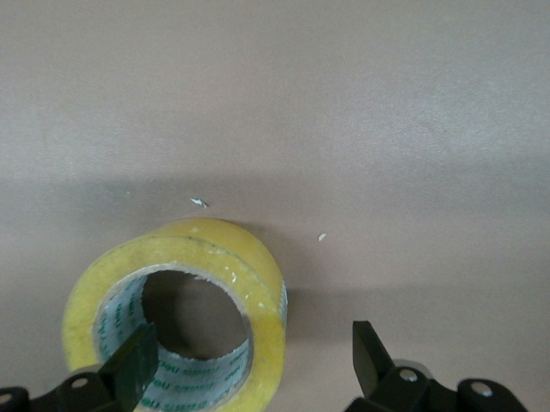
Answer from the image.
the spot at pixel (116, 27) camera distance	173 mm
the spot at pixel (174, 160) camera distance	180 mm
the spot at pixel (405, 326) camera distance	185 mm
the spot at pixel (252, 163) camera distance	179 mm
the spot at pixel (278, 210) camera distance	181 mm
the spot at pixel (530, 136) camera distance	169 mm
